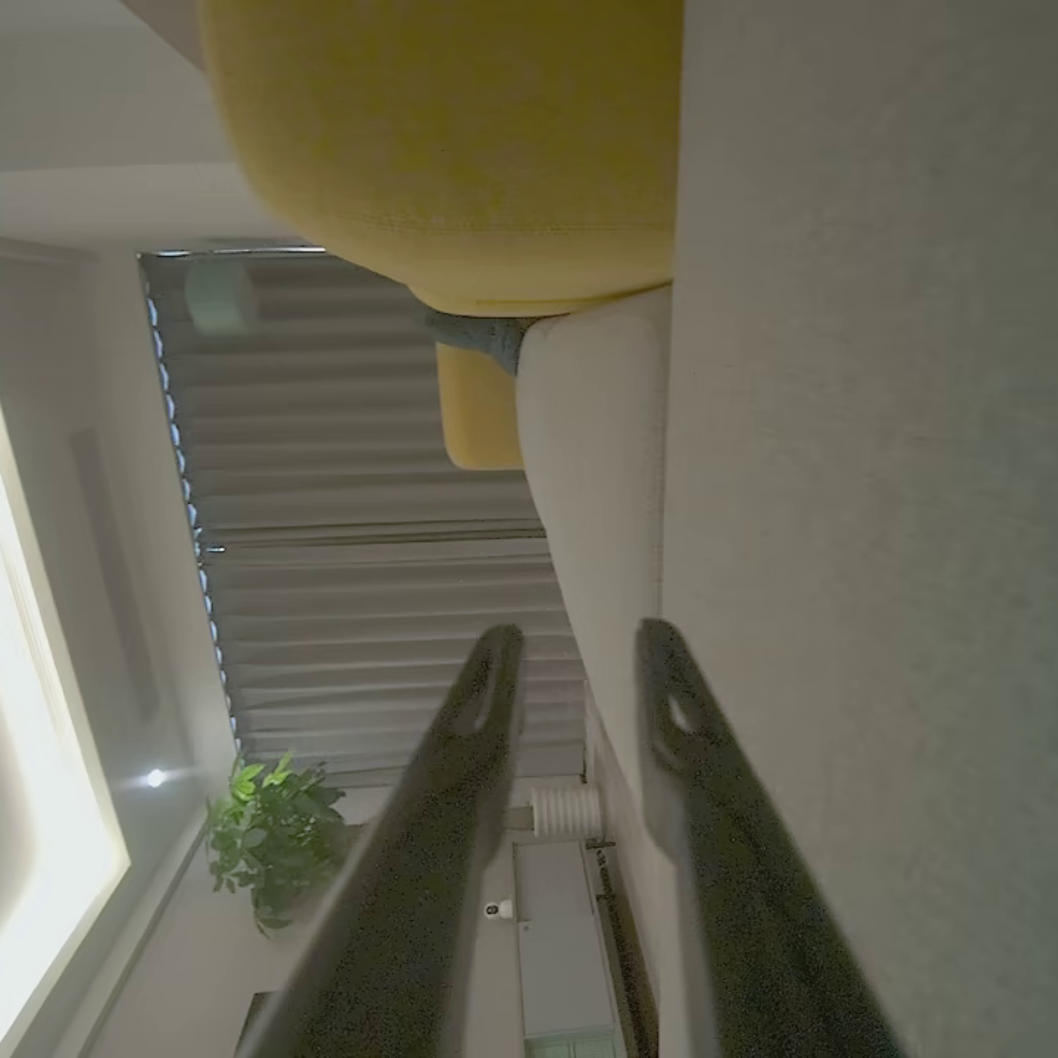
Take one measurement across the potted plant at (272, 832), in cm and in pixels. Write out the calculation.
Real size ≈ 78.6 cm
Opposite edges: (221, 889), (324, 776)
Size in the image = sqrt((324 - 221)^2 + (889 - 776)^2) = 153 px
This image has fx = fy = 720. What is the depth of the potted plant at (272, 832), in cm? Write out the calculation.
Depth = focal length * real size / size in the image = 720 * 78.6 / 153 = 369.9 cm
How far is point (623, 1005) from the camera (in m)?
2.719
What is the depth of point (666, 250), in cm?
56.7
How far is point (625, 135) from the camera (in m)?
0.497
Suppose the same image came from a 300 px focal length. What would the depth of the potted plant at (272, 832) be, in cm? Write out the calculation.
Depth = focal length * real size / size in the image = 300 * 78.6 / 153 = 154.1 cm
